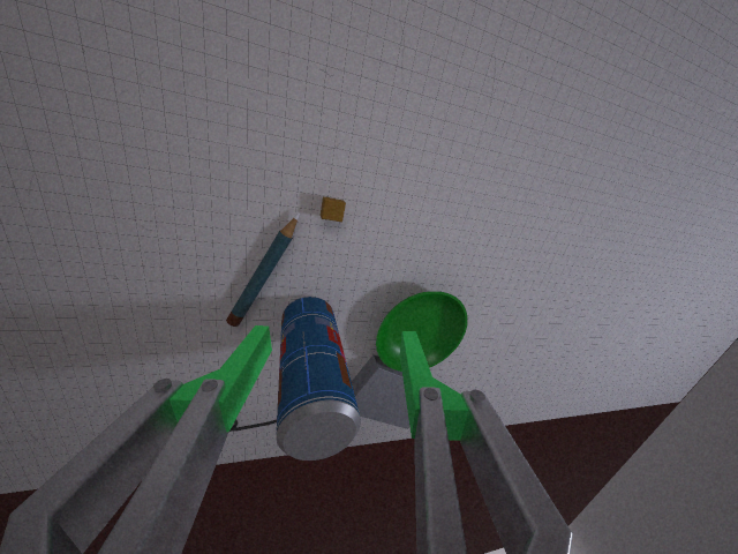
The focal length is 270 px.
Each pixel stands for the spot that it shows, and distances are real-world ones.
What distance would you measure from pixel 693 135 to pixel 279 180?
1.514 ft

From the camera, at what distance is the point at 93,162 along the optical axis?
186mm

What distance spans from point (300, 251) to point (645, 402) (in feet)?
2.707

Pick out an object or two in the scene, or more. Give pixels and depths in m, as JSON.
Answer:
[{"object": "box", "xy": [381, 394], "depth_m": 0.330}, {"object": "bowl", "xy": [430, 324], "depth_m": 0.328}, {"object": "block", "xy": [332, 209], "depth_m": 0.227}, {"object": "marker", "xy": [262, 272], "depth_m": 0.237}, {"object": "can", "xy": [314, 384], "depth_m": 0.171}]

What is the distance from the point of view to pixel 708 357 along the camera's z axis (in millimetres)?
583

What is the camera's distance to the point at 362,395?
1.059ft

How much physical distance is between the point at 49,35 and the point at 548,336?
56.7 cm

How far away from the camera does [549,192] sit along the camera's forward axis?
292 millimetres

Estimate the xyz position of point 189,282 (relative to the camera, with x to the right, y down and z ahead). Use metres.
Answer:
(-0.158, 0.005, 0.237)

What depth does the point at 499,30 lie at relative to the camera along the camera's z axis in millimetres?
214

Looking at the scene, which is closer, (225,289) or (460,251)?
(225,289)

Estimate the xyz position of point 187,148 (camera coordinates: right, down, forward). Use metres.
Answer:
(-0.132, -0.093, 0.196)

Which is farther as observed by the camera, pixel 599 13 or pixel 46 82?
pixel 599 13

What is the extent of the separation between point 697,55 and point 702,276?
1.167ft

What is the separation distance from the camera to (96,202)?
0.196 meters

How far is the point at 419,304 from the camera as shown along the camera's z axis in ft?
1.014

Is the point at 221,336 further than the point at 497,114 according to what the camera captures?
Yes

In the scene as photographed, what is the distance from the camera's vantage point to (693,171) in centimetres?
33.3
